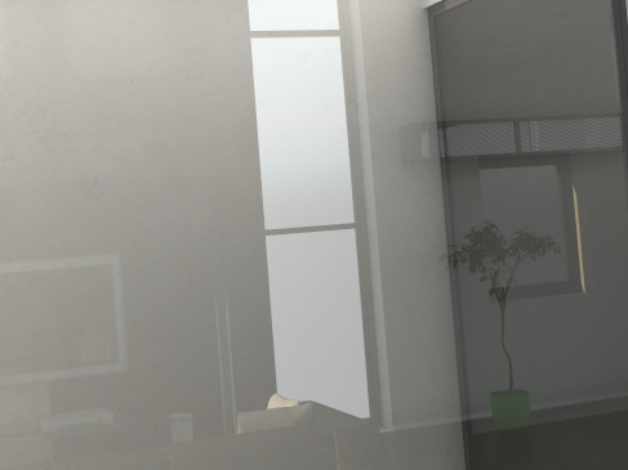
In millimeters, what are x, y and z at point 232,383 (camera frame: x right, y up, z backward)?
(-269, -490, -3845)

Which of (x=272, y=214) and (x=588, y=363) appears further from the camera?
(x=588, y=363)

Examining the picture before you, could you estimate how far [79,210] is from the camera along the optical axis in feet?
12.1

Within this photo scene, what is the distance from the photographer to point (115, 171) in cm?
372

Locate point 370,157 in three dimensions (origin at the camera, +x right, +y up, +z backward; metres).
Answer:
(0.20, 0.27, -4.02)

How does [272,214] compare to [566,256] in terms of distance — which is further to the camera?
[566,256]

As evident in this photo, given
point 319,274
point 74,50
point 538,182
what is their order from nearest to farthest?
point 74,50 < point 319,274 < point 538,182

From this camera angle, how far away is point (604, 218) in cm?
434

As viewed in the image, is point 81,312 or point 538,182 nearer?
point 81,312

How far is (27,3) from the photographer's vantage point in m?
3.64

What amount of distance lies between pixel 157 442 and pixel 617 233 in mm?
1890

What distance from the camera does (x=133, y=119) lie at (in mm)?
3745

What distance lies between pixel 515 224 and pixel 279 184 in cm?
92

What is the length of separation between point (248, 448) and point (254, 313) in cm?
45

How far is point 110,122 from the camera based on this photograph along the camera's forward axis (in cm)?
372

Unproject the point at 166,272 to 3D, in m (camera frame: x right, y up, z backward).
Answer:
(-0.48, -0.12, -3.78)

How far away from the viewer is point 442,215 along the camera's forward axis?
411cm

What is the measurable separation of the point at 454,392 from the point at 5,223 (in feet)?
5.46

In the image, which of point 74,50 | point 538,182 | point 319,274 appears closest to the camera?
point 74,50

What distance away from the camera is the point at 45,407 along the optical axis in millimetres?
3643

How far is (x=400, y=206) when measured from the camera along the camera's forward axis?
13.3 ft

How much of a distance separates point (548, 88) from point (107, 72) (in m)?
1.65

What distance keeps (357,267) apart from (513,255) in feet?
2.03
